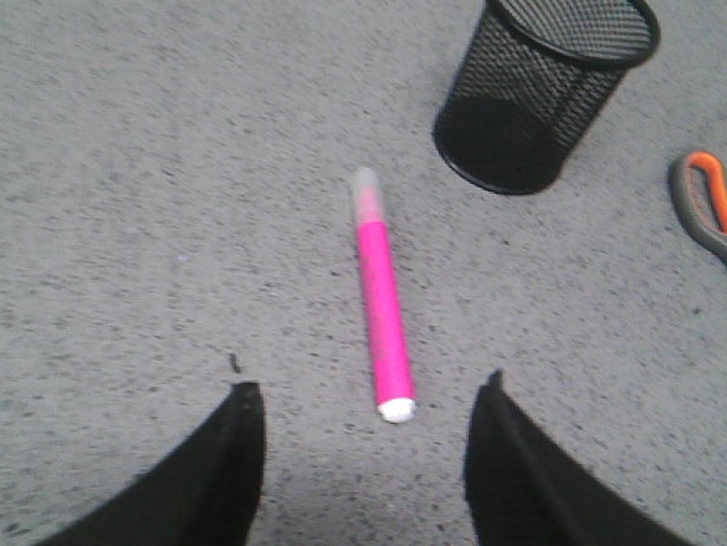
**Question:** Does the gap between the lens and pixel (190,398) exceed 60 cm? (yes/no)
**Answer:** No.

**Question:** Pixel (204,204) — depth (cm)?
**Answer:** Approx. 29.9 cm.

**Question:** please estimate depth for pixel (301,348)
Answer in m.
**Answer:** Approx. 0.269 m.

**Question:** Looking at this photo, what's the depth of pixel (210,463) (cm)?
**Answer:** Approx. 8.7 cm.

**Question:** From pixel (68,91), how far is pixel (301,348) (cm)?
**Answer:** Approx. 18.7 cm.

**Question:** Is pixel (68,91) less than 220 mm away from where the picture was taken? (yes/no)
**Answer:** No.

